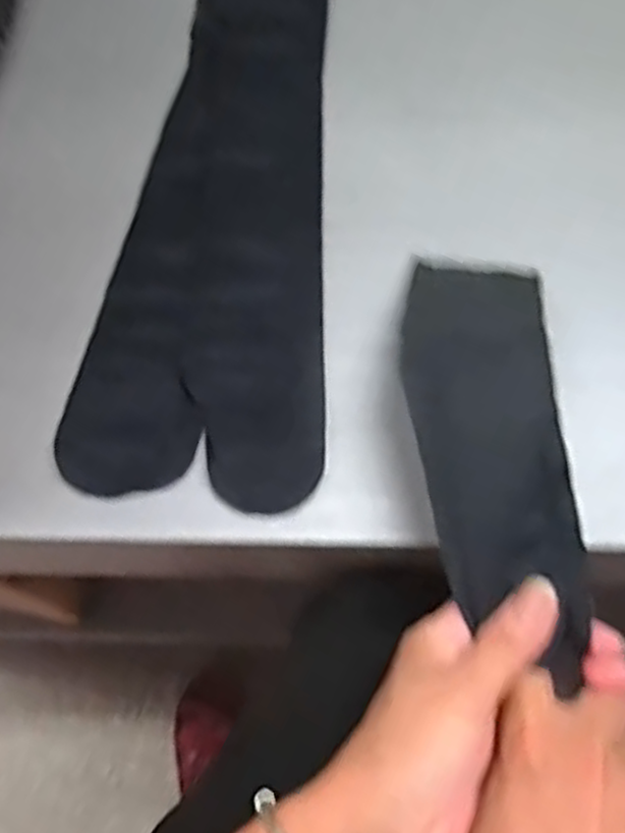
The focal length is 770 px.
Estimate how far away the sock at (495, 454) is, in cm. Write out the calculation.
Edges: (481, 268), (555, 692)
Real size ≈ 21.7 cm
Size in pixels = √((555 − 481)² + (692 − 268)²) = 430 px
Depth = focal length × real size ÷ size in pixels = 770 × 21.7 ÷ 430 = 38.9 cm
